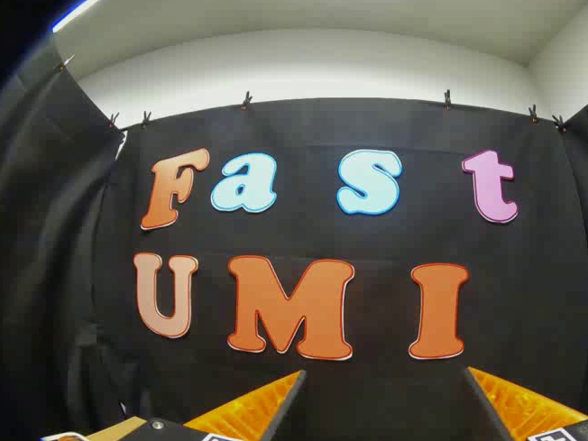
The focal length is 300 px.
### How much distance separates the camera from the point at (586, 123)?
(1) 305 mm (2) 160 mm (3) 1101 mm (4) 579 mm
(4)

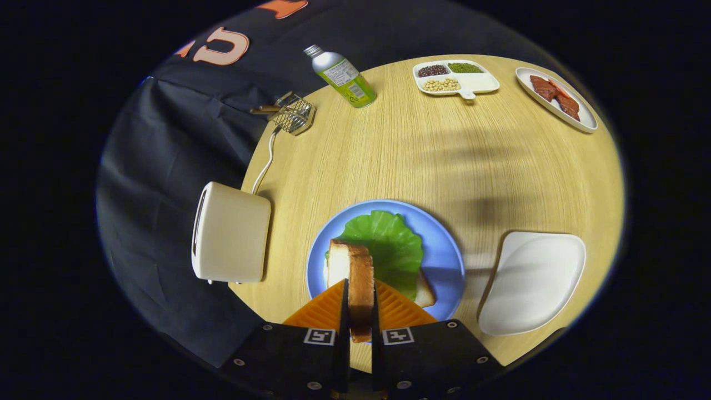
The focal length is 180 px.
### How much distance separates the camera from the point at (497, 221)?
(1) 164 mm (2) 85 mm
(1)

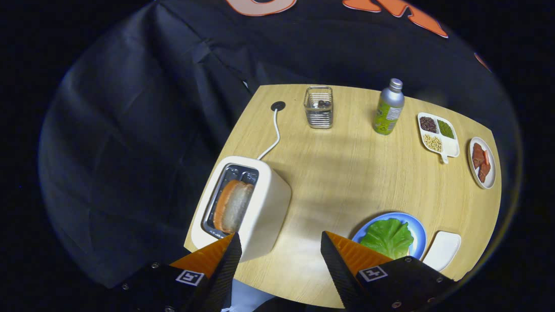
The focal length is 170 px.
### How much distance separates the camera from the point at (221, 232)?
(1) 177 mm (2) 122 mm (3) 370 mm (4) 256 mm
(4)

